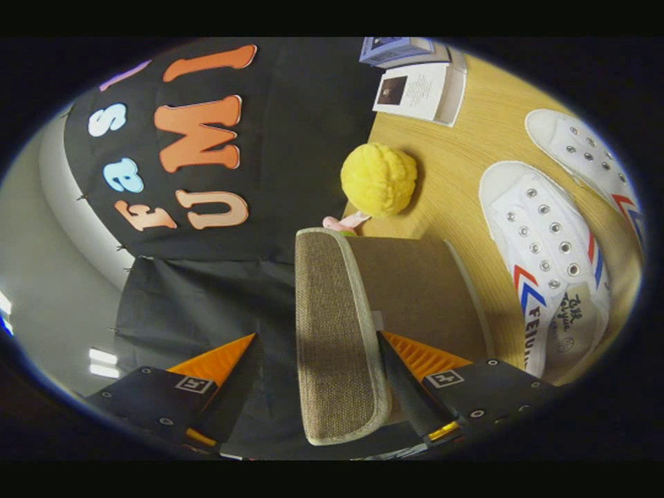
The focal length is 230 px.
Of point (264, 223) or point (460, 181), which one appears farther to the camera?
point (264, 223)

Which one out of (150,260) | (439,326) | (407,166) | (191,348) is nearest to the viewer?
(439,326)

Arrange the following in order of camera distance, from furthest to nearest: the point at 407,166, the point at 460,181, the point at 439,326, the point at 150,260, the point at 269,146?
the point at 150,260
the point at 269,146
the point at 407,166
the point at 460,181
the point at 439,326

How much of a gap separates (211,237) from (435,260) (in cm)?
94.6

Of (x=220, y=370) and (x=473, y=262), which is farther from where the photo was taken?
(x=473, y=262)

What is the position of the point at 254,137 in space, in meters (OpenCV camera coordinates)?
(-0.227, -0.393, 0.586)

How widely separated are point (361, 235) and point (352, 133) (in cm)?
36.6

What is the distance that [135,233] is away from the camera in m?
0.787

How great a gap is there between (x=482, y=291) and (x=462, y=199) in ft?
0.406

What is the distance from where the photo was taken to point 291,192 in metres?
0.783

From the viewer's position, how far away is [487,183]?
18.3cm

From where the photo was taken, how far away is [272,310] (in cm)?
104.1

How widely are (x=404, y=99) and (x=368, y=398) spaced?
470 mm

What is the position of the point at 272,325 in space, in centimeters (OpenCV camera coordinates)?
(-27.8, 41.3, 98.5)

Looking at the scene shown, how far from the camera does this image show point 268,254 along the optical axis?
1.065 metres

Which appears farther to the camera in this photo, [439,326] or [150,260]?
[150,260]

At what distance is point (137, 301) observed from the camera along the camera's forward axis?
801 millimetres

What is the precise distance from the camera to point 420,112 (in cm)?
26.7

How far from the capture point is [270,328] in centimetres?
96.9

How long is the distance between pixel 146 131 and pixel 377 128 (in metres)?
0.726

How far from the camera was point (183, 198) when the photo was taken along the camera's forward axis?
71.8 centimetres

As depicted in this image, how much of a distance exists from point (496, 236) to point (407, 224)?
0.199 m

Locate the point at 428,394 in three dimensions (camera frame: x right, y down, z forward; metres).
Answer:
(0.039, 0.064, 0.065)
